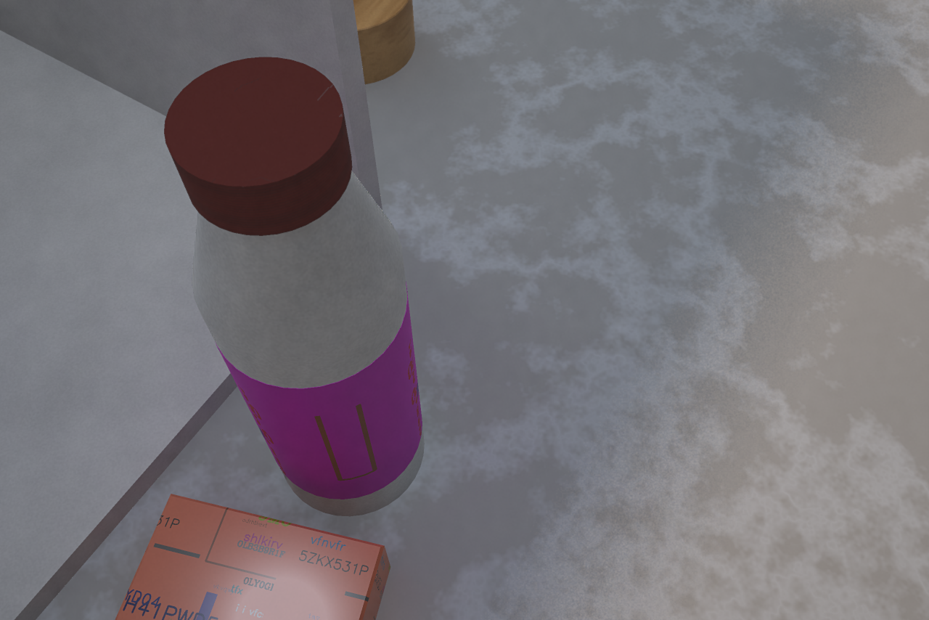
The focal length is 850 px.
nearer item, the bottle at <300, 281> vs the surface at <121, 262> = The bottle at <300, 281>.
extra depth of the surface at <3, 66> over the surface at <485, 344> = 0.059 m.
Distance (the surface at <3, 66>, the bottle at <300, 281>) = 0.257 m.
the surface at <161, 332> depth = 0.273 m.
